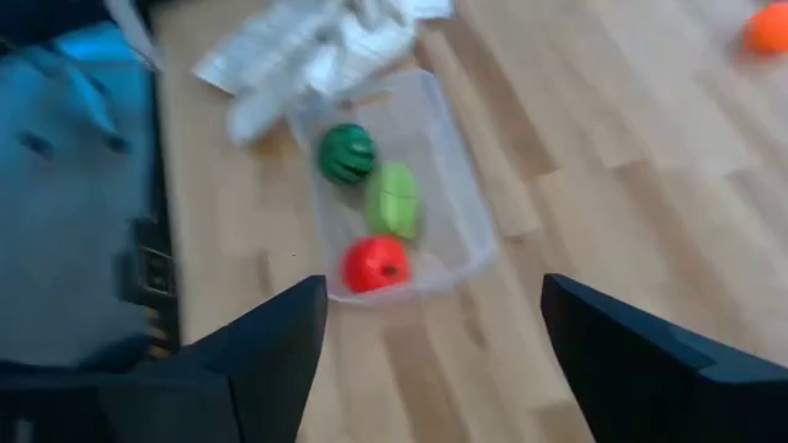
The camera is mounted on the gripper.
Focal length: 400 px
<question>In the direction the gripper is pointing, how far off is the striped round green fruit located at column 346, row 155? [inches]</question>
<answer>10.8 inches in the pointing direction.</answer>
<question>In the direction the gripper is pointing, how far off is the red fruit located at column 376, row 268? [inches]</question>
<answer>7.9 inches in the pointing direction.</answer>
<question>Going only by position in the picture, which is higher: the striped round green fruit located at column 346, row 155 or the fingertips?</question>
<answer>The striped round green fruit located at column 346, row 155 is higher in the picture.</answer>
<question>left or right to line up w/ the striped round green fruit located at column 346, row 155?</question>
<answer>Confirmed: left.</answer>
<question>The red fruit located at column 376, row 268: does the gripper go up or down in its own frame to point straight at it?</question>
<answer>Move down.</answer>
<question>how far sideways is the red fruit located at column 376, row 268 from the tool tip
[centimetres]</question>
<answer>3.1 centimetres left, more or less.</answer>
